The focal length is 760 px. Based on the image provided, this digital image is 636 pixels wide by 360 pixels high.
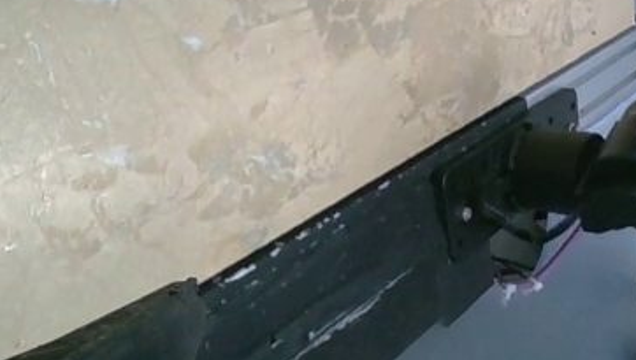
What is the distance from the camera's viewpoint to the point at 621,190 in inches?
17.69

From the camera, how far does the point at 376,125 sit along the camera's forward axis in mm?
450

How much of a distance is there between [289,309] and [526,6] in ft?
0.993

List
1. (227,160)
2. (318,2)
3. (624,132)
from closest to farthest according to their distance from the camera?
(227,160) < (318,2) < (624,132)

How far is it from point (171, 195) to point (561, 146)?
0.279m

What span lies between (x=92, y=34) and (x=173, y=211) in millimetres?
84

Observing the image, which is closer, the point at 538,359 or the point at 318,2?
the point at 318,2

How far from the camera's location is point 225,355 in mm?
384

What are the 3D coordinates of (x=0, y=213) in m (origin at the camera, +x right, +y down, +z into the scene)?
(-0.113, 0.012, 0.304)

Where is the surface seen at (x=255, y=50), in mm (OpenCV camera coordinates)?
(-28, -63, 377)

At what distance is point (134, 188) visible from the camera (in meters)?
0.342

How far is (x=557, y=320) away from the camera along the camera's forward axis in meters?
0.647

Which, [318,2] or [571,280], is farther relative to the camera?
[571,280]

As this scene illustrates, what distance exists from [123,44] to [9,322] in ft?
0.380

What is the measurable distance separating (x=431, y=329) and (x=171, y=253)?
0.700ft

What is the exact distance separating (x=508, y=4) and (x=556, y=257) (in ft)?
0.741

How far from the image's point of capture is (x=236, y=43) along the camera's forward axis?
14.49 inches

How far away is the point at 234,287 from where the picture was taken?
0.385 metres

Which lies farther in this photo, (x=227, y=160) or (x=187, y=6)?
(x=227, y=160)

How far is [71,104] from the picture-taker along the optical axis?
1.039 ft

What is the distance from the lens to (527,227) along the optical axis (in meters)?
0.558

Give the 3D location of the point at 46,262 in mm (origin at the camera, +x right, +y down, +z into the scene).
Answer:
(-102, 32, 319)

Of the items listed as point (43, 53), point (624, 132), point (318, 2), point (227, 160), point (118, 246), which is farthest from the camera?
point (624, 132)
